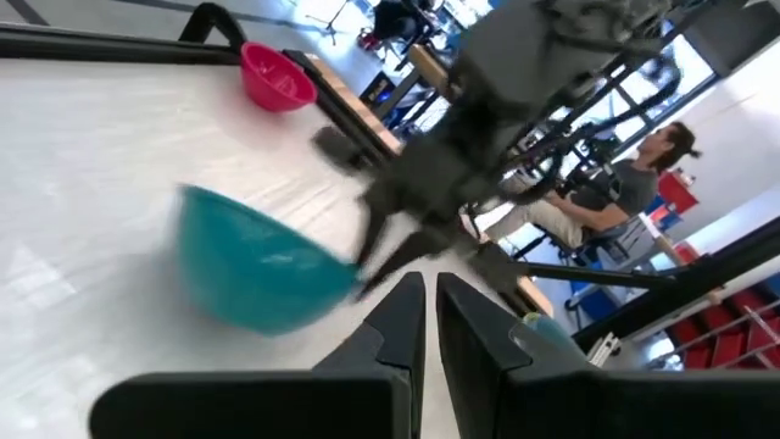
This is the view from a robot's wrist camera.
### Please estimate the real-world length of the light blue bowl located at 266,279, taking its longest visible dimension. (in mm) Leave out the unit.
111

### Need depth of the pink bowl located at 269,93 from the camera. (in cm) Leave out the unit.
54.9

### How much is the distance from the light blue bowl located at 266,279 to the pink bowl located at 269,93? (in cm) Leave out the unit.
38.7

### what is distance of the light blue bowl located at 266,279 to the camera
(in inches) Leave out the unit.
9.6

